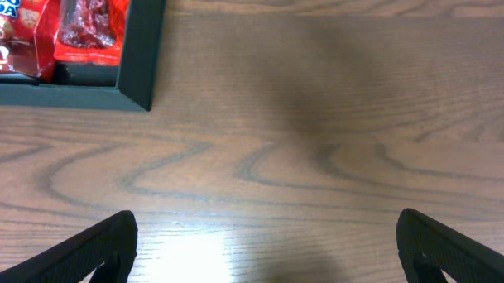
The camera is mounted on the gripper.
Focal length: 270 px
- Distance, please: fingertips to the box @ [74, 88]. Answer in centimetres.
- Looks like 25.3 centimetres.
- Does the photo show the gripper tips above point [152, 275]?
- Yes.
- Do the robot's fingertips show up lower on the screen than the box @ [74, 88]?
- Yes.
